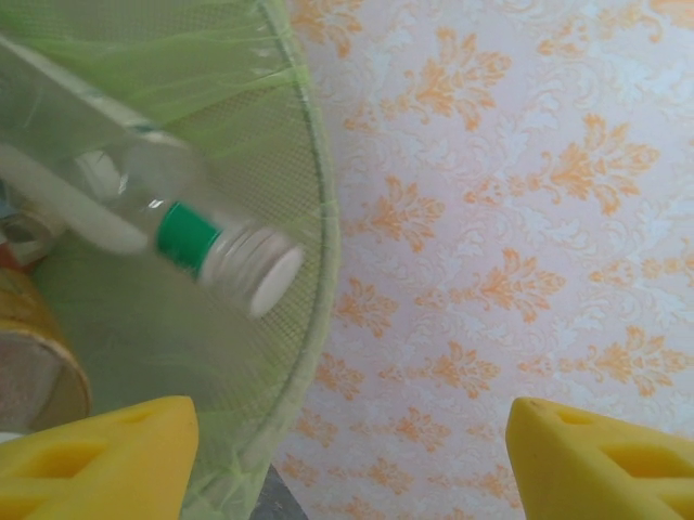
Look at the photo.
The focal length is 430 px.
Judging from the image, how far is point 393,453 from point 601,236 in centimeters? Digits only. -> 30.0
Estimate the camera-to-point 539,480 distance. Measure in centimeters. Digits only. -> 8.0
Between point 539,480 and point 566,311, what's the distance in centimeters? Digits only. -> 23.8
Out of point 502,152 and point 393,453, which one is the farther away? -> point 393,453
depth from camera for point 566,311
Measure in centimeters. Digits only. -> 29.0
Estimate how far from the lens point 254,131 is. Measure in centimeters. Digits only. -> 23.3
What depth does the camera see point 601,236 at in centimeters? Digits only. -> 25.8
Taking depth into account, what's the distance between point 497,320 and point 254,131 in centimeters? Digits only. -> 21.5
